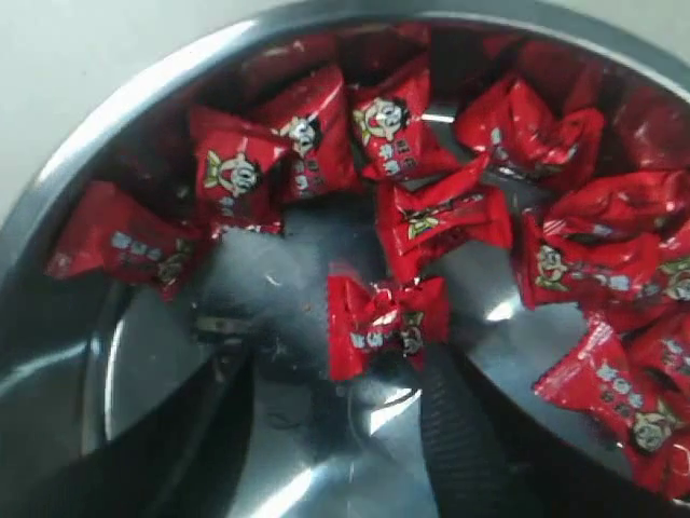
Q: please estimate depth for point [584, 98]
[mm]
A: about 147 mm
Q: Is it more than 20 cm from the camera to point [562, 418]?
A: no
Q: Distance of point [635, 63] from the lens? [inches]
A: about 5.0 in
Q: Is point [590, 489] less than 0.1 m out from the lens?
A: yes
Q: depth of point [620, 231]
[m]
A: about 0.140 m
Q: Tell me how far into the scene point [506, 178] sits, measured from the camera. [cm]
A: about 16.0 cm
